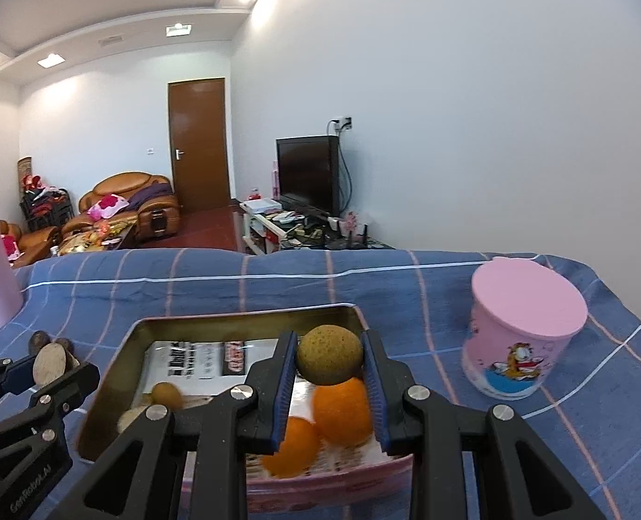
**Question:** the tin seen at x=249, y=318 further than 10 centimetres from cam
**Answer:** Yes

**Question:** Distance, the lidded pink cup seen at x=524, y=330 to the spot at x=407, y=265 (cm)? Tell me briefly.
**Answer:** It's about 15.0 centimetres.

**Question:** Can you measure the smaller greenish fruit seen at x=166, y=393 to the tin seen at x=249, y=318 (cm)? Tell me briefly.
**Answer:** That's roughly 9.6 centimetres.

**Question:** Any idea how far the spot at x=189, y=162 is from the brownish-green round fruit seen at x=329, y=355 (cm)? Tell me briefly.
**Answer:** My estimate is 441.4 centimetres.

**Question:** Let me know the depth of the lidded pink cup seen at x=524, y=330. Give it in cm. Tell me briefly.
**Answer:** I'd say 14.3 centimetres.

